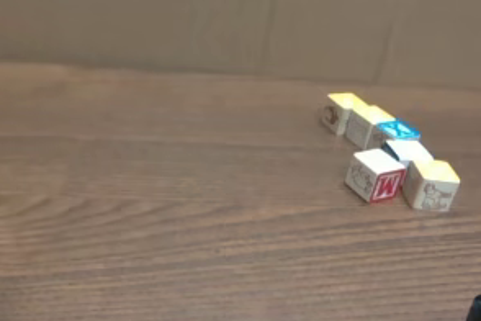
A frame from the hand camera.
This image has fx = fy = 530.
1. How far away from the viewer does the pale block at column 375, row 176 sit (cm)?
The depth of the pale block at column 375, row 176 is 41.6 centimeters.
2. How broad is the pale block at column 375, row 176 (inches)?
The pale block at column 375, row 176 is approximately 1.6 inches in width.
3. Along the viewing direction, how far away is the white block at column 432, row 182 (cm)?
Seen from the camera, the white block at column 432, row 182 lies at a depth of 41.2 centimeters.
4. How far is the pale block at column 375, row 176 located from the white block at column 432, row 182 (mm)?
The segment joining the pale block at column 375, row 176 and the white block at column 432, row 182 has a length of 44 millimeters.
